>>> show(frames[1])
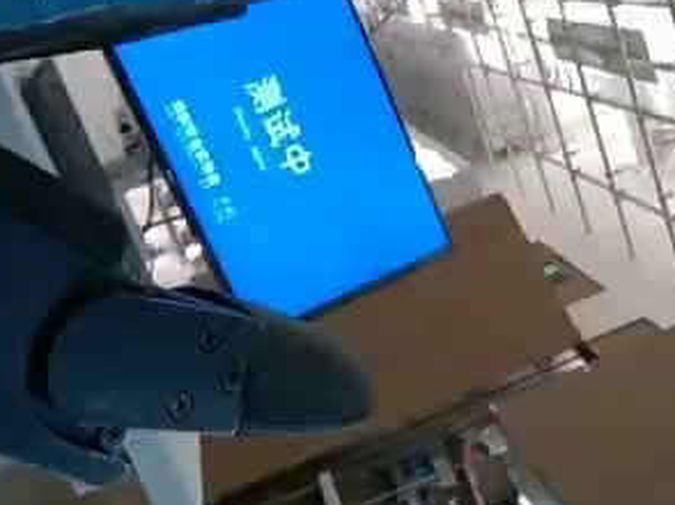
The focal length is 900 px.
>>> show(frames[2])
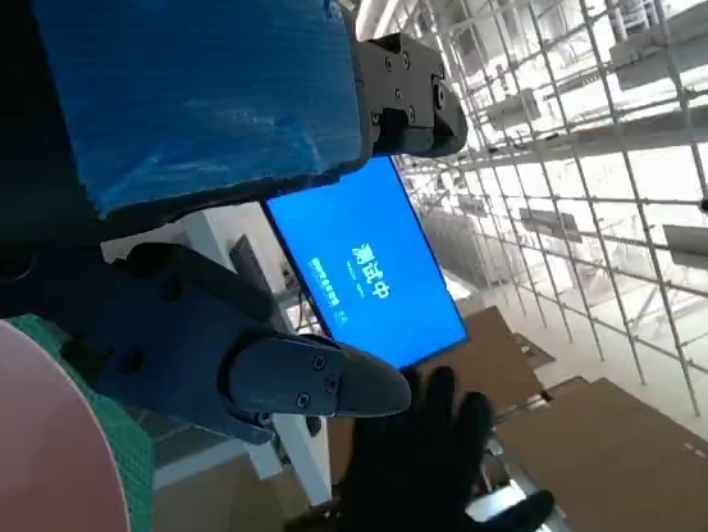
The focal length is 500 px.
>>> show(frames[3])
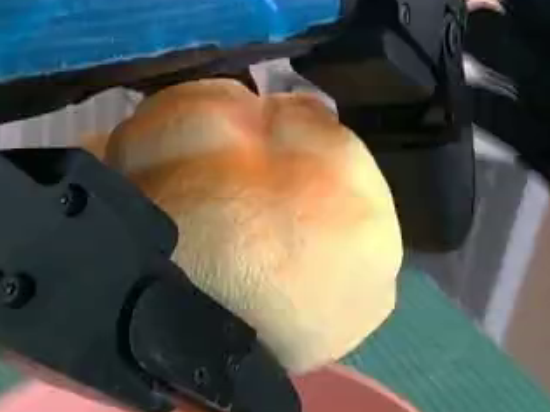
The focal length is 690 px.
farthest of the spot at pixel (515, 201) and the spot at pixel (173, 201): the spot at pixel (515, 201)
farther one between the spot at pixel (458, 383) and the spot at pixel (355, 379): the spot at pixel (458, 383)
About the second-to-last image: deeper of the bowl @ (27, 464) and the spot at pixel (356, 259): the spot at pixel (356, 259)
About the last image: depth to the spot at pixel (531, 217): 1.27 m
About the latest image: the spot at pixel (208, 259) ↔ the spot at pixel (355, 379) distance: 0.21 m
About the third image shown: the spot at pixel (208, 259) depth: 0.11 m
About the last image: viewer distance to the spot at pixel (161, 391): 0.10 m
